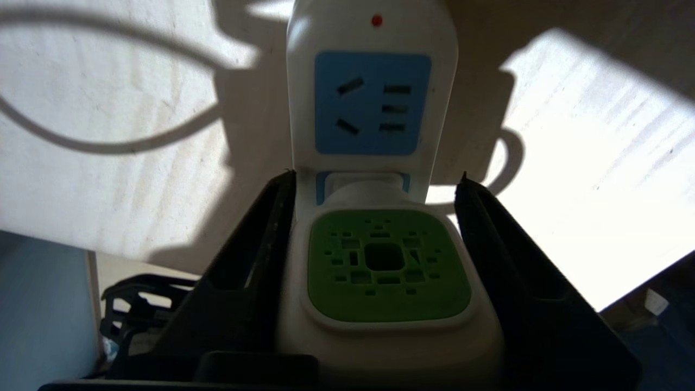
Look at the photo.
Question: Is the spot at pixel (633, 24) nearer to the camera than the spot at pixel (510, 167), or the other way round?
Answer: the spot at pixel (633, 24)

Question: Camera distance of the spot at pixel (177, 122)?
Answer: 5.6 inches

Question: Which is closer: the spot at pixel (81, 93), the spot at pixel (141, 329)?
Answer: the spot at pixel (81, 93)

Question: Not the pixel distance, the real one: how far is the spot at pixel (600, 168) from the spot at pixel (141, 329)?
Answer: 16.9 inches

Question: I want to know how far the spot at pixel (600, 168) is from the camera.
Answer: 6.4 inches

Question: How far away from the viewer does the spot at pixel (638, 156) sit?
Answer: 6.3 inches

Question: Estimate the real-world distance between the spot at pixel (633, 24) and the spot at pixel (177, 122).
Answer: 6.8 inches

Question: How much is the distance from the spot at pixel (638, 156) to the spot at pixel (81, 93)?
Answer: 9.3 inches

